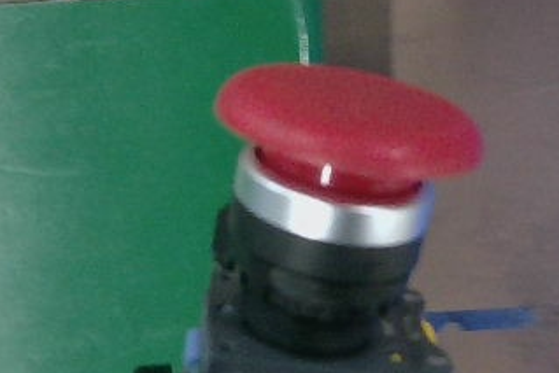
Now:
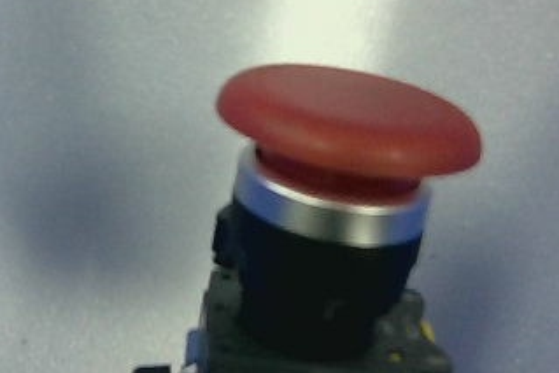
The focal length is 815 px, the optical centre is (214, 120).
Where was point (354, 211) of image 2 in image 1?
moved
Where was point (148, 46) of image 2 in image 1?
out of view
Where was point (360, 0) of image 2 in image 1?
out of view
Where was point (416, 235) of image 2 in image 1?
on the gripper
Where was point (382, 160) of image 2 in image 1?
moved
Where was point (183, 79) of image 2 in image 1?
out of view
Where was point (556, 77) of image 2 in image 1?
out of view
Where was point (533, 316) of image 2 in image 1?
out of view
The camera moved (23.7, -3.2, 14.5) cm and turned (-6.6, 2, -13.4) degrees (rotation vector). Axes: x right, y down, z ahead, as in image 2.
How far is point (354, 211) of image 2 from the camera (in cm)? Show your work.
In image 1: it moved, so can't triangulate
Depth by eye: about 11.4 cm
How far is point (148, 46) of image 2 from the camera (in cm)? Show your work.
In image 1: out of view, so can't triangulate
Depth by eye: about 16.5 cm
